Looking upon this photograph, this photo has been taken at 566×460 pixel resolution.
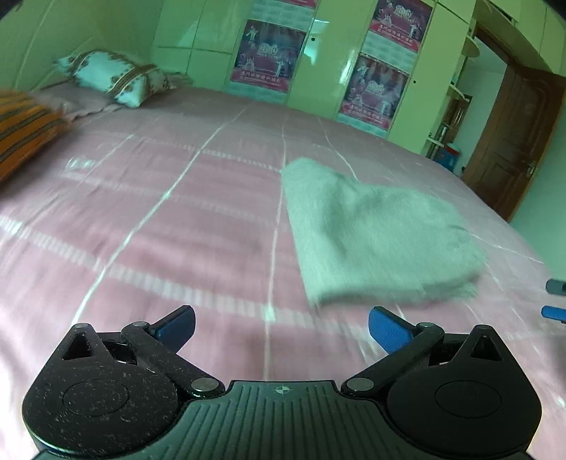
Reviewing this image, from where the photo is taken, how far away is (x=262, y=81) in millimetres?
1509

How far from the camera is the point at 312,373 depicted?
0.182m

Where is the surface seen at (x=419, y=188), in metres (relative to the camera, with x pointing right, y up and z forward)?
(0.407, 0.167, 0.691)

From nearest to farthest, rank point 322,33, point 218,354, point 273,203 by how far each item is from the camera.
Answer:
point 218,354 → point 273,203 → point 322,33

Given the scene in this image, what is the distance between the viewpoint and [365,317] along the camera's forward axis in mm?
230

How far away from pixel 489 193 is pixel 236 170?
9.519 feet

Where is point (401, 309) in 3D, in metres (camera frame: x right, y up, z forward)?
(0.120, -0.064, 0.240)

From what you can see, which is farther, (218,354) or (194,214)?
(194,214)

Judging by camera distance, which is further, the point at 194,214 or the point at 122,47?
the point at 122,47

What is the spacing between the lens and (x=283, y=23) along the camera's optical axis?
123.8 centimetres

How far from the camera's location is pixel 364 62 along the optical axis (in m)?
1.406

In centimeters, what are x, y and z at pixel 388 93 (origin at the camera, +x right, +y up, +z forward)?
(76.4, 106.9, 154.9)

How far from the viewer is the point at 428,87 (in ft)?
4.862

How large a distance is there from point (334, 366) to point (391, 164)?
78.1cm

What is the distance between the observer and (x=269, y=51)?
4.496ft

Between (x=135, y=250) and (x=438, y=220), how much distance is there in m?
0.381

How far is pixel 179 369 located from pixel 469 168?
11.369ft

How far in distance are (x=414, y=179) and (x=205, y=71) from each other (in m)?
1.482

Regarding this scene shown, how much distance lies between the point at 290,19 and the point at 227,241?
1700mm

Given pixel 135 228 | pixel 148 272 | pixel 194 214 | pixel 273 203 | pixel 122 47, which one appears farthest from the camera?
pixel 122 47

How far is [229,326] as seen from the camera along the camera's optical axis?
0.198m

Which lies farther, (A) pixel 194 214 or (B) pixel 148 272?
(A) pixel 194 214

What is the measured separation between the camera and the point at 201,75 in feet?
4.762
